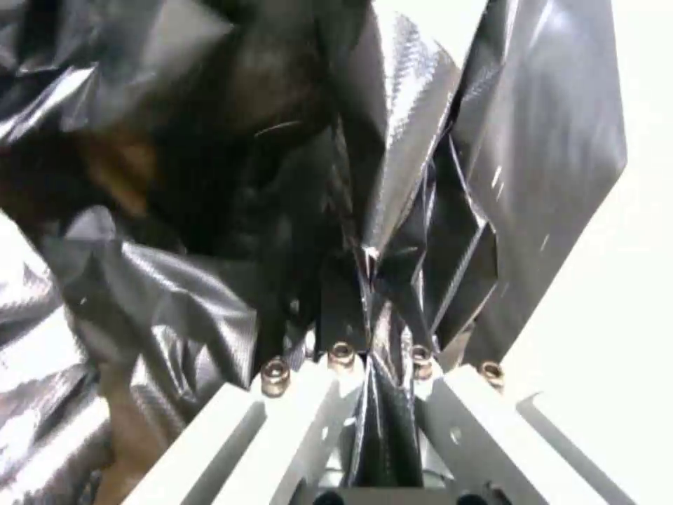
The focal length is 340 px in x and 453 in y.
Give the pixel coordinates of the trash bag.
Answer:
(414, 140)

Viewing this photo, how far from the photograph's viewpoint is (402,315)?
112 mm

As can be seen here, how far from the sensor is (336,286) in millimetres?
118
